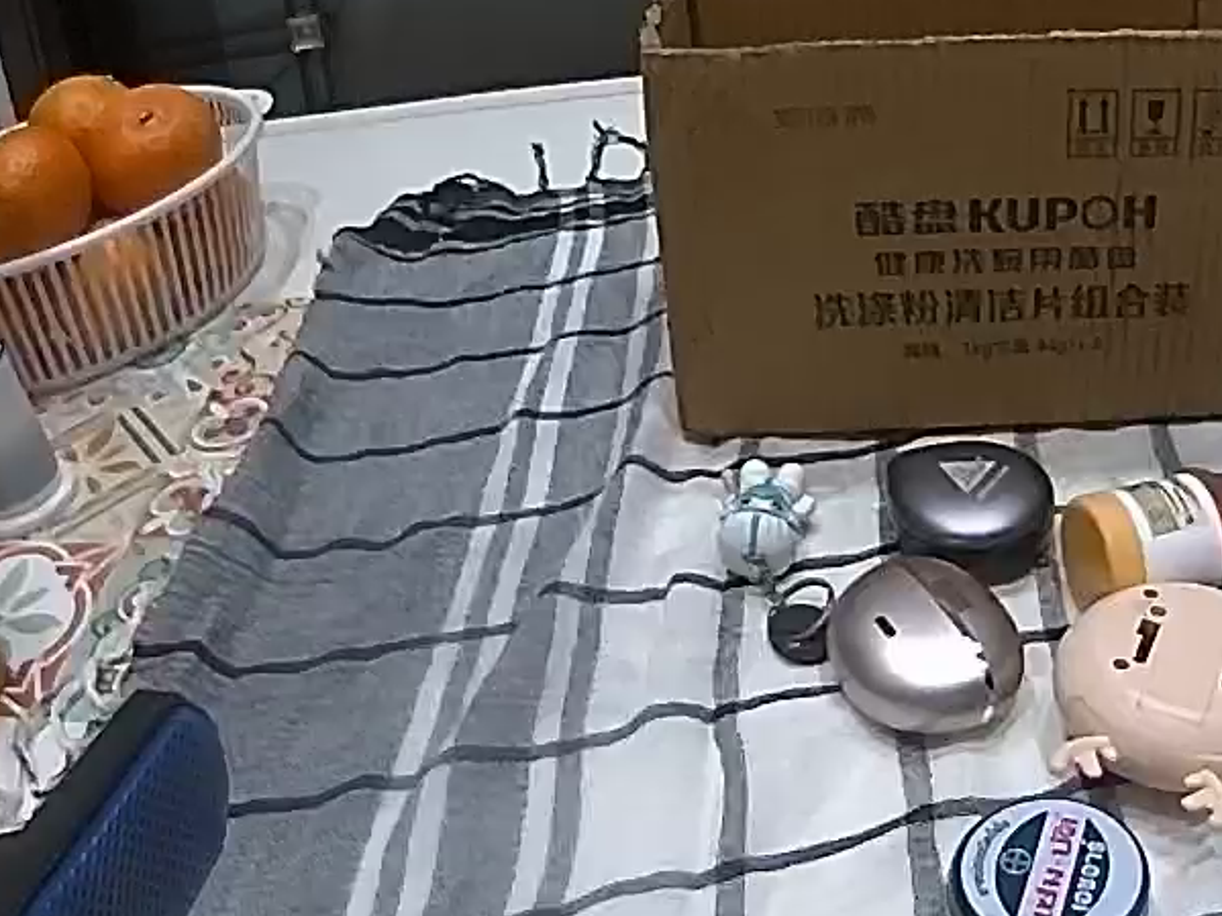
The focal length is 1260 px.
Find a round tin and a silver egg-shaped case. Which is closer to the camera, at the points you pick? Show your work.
Round tin: pixel (1045, 892), depth ≈ 26.6 cm
Silver egg-shaped case: pixel (925, 645), depth ≈ 33.0 cm
Comparison: 26.6 < 33.0
Closer to the camera: round tin
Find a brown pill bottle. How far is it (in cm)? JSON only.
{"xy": [1165, 533], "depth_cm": 34.8}
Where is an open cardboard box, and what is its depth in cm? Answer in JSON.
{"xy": [988, 223], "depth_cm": 41.0}
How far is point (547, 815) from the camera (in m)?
0.32
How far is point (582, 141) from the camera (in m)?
0.75
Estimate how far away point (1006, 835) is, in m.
0.28
